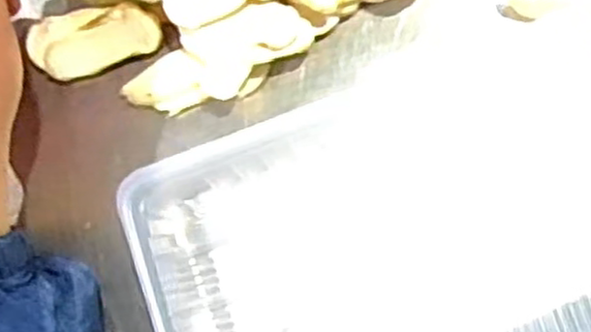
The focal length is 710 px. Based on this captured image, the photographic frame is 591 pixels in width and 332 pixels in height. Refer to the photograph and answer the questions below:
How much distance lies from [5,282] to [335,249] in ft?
0.431

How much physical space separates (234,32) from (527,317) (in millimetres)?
173

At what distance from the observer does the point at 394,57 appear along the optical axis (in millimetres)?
310

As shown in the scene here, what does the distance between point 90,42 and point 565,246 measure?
22.7cm

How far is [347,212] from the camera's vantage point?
0.311 metres

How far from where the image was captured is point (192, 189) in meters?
0.320

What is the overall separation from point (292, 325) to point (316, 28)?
13.0 cm

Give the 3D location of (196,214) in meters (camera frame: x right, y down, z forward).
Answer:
(-0.043, 0.022, 0.321)

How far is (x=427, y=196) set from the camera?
0.302 meters

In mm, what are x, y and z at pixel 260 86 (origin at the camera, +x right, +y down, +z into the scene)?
(-15, -35, 322)

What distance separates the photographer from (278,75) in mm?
322

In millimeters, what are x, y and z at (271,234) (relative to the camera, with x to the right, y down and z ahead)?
(-10, 31, 316)

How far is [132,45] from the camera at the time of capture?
0.328 m

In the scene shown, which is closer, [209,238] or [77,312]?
[77,312]

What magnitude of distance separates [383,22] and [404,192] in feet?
0.249

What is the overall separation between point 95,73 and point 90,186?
2.04 inches

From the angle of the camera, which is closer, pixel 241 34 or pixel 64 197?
pixel 241 34

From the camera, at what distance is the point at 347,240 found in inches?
12.21

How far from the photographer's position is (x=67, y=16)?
329 millimetres

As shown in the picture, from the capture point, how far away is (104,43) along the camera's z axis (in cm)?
33.0
